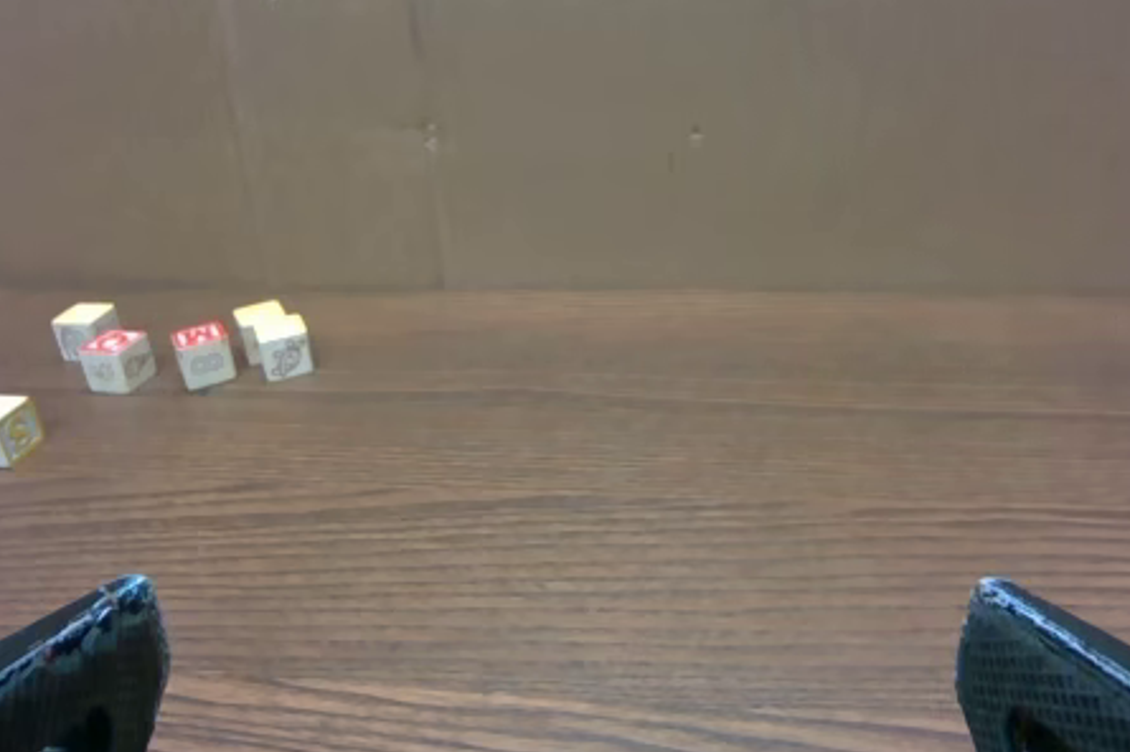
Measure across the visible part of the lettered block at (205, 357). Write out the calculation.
Real size ≈ 3.9 cm
Endpoints: (196, 325), (213, 384)
Size in the image = √((213 - 196)² + (384 - 325)²) = 61 px
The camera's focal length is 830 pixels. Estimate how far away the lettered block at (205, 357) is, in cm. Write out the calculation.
Distance from the camera = focal length × real size / size in the image = 830 × 3.9 / 61 = 53.1 cm
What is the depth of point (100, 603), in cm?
8.3
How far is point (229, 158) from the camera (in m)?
0.630
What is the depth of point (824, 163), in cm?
57.6
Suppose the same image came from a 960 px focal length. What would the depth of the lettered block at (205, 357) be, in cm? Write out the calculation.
Distance from the camera = focal length × real size / size in the image = 960 × 3.9 / 61 = 61.4 cm
